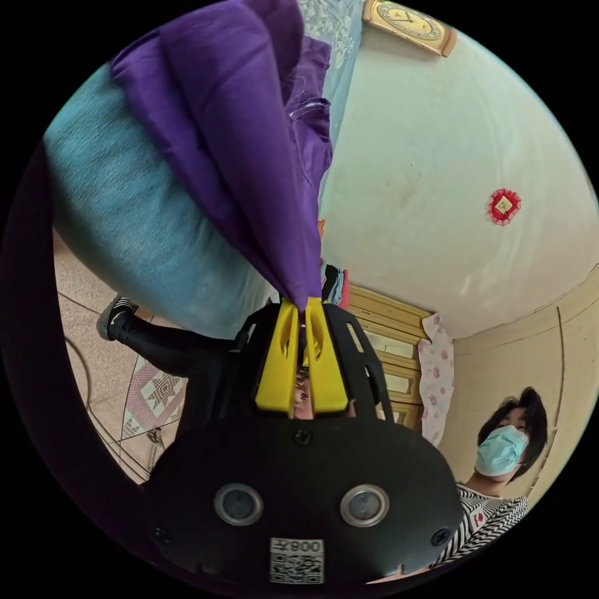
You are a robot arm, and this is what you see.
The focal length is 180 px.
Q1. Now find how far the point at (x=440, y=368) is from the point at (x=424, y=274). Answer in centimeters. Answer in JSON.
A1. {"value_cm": 150.0}

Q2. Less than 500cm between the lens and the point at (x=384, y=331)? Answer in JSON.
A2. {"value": true}

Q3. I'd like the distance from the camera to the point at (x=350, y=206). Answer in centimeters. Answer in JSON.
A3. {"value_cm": 140.8}

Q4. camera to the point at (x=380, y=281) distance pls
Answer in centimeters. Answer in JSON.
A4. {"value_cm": 228.1}

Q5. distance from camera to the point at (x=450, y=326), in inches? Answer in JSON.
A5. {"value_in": 104.4}

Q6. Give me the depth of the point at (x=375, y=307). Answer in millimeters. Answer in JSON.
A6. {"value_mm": 2382}

